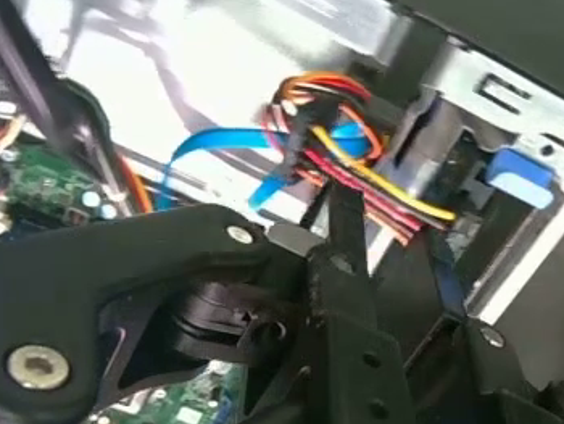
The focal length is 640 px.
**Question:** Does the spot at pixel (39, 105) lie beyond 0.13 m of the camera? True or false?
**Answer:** True

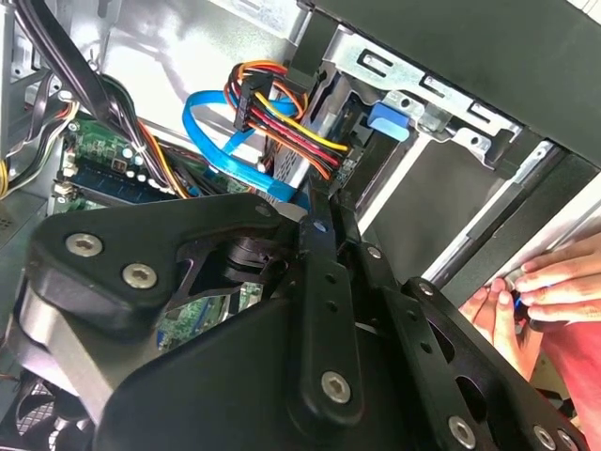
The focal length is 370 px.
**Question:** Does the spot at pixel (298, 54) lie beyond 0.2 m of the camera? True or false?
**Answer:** False

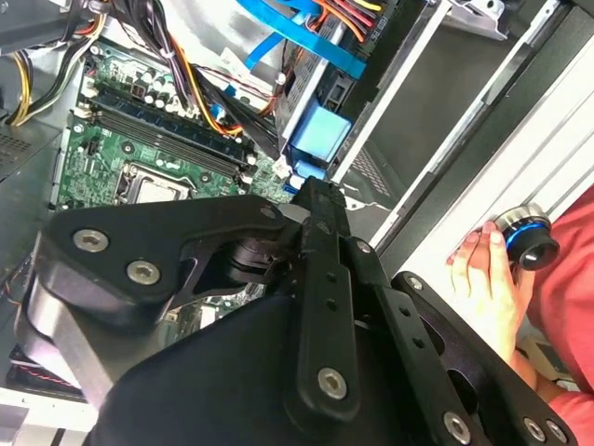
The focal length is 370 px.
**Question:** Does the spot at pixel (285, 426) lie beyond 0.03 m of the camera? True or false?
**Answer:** True

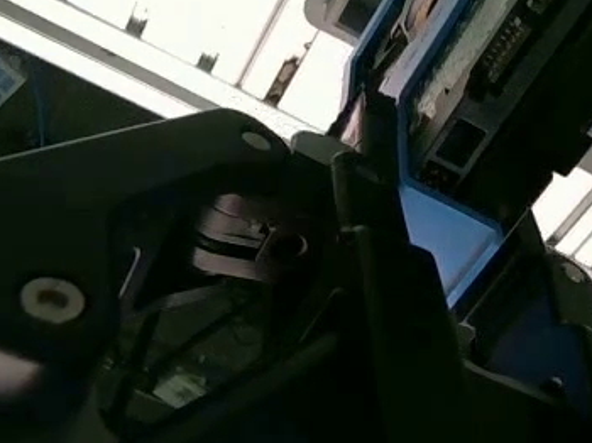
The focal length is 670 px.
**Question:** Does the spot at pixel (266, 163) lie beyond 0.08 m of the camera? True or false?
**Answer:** True

